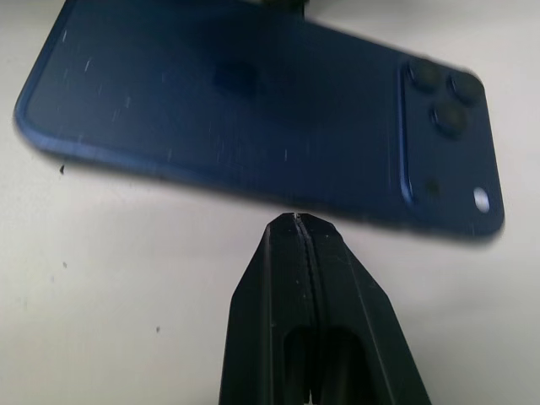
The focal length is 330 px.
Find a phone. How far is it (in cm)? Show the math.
Location: (234, 96)
Opposite edges: (40, 54), (493, 152)
Apparent span = sqrt((493 - 40)^2 + (152 - 54)^2) = 463 px
Real span ≈ 17.1 cm
Distance from the camera = focal length * real span / apparent span = 330 * 17.1 / 463 = 12.2 cm
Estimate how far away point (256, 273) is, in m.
0.068
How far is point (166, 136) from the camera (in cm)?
10.2
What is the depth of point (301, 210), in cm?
10.8
